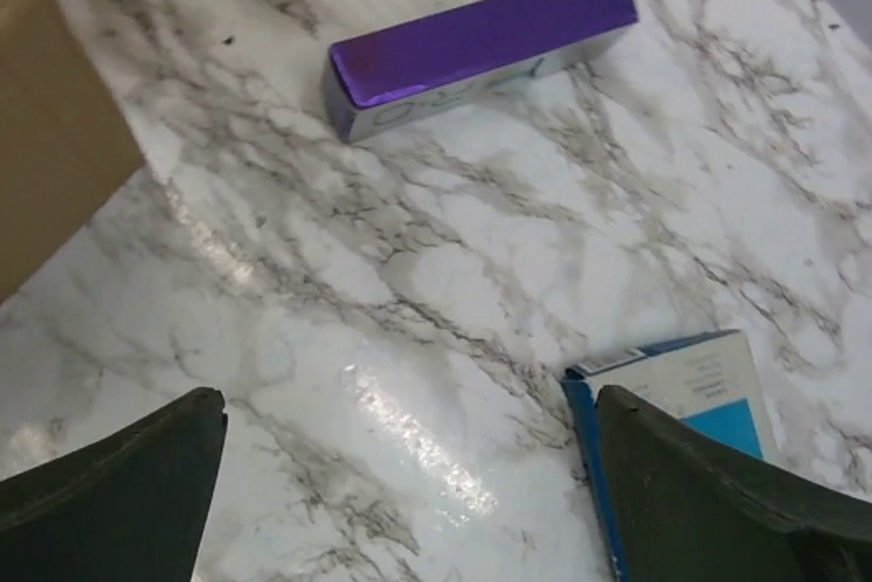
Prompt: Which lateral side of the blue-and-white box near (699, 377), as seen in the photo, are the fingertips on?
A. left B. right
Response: A. left

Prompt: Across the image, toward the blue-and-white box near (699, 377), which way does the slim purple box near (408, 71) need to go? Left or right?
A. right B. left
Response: A. right

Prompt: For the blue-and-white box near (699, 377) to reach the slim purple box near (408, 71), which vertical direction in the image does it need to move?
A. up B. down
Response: A. up

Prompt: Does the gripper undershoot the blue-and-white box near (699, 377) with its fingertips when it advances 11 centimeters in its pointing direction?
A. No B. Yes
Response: B. Yes

